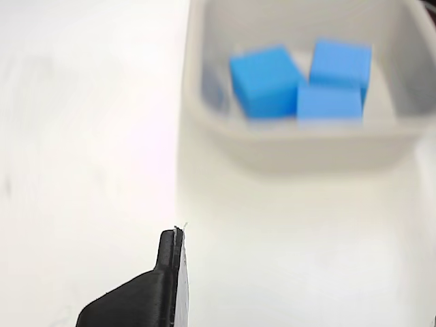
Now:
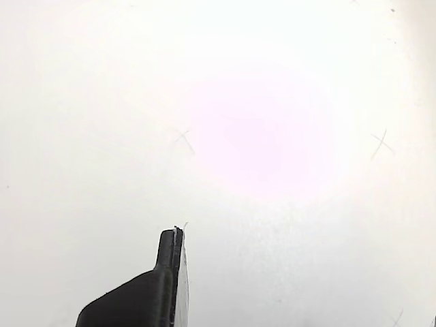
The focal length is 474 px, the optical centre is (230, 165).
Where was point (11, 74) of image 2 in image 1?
out of view
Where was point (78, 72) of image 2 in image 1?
out of view
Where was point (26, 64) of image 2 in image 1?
out of view
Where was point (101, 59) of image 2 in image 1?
out of view
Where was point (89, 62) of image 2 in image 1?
out of view
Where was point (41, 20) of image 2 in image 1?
out of view
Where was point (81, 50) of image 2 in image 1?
out of view
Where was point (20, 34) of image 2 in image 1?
out of view
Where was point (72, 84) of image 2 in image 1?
out of view
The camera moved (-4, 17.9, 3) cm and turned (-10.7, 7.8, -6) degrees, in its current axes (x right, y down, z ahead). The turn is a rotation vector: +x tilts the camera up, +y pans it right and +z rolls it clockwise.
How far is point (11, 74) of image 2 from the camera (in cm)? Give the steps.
In image 1: out of view, so can't triangulate
Depth ≈ 24.3 cm
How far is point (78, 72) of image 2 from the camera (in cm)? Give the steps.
In image 1: out of view, so can't triangulate
Depth ≈ 24.5 cm
